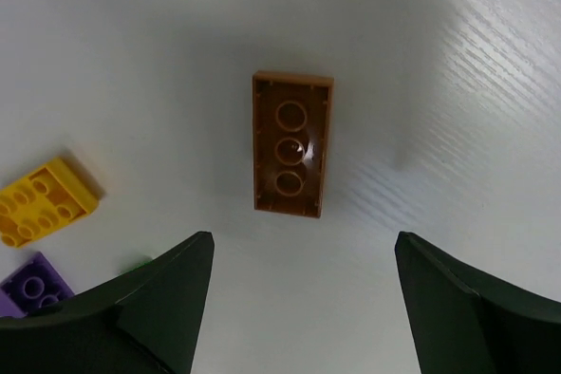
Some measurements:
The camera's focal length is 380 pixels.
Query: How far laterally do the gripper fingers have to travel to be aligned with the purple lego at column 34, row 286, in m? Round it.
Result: Left: 0.17 meters.
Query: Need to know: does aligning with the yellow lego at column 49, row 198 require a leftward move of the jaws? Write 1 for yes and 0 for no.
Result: 1
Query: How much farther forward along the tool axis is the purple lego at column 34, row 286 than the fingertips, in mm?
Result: 23 millimeters.
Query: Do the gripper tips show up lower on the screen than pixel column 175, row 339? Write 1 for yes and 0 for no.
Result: 0.
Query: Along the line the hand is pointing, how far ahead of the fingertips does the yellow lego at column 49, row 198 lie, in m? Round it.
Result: 0.04 meters.
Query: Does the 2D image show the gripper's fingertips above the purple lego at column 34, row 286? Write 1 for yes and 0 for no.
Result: 1.
